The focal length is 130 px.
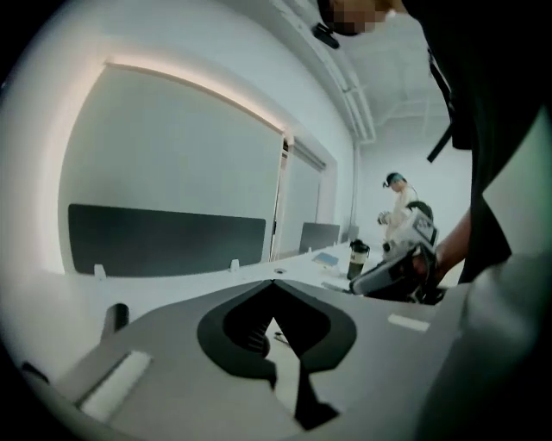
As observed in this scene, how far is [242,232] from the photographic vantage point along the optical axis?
1.914ft

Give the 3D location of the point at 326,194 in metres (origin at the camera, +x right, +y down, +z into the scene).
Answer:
(0.676, -0.309, 1.592)

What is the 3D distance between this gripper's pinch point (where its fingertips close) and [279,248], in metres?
1.058

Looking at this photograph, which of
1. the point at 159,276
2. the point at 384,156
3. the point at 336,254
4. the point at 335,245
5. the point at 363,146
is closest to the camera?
the point at 159,276

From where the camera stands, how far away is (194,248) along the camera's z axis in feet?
1.464

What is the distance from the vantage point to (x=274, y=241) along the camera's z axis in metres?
1.171

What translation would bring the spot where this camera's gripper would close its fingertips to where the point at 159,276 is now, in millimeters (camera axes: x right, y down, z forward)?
(-425, 163, 254)

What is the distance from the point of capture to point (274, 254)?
1.163 metres

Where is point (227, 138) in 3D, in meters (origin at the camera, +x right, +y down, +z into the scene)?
(-0.269, -0.464, 0.663)

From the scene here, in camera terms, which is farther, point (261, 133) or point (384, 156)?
point (384, 156)

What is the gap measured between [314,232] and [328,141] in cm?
107.8

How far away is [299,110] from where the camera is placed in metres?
0.891

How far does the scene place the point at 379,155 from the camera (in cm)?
214.9

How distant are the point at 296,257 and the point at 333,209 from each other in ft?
3.052

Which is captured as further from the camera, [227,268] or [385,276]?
[227,268]

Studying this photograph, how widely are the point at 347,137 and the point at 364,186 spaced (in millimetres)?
1073

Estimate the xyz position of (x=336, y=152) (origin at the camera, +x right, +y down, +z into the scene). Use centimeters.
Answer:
(83.3, -86.7, 152.2)

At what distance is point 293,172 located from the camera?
1183 millimetres

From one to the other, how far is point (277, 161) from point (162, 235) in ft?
2.902

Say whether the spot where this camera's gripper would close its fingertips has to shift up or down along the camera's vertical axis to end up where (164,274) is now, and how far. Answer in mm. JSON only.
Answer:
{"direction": "down", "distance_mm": 155}

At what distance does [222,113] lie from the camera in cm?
61.0

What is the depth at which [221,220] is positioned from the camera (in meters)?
0.505

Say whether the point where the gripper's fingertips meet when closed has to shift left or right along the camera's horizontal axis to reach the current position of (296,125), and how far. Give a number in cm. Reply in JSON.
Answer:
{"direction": "right", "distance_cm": 17.6}

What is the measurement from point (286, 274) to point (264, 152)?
0.804 meters

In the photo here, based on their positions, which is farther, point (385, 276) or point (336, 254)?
point (336, 254)

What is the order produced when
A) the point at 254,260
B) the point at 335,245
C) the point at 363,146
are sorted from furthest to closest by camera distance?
the point at 363,146 > the point at 335,245 > the point at 254,260

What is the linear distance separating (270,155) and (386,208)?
2520 millimetres
